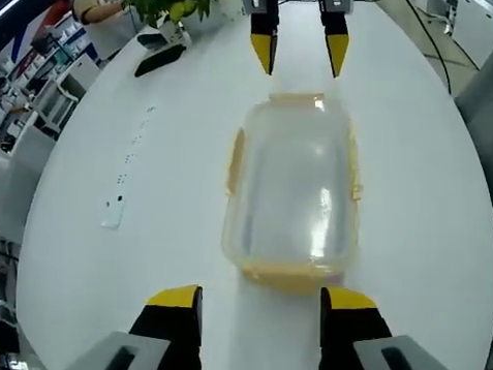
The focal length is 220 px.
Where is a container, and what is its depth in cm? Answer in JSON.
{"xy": [289, 236], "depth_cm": 23.4}
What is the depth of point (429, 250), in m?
0.186
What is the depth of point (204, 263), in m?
0.242
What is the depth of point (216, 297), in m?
0.221
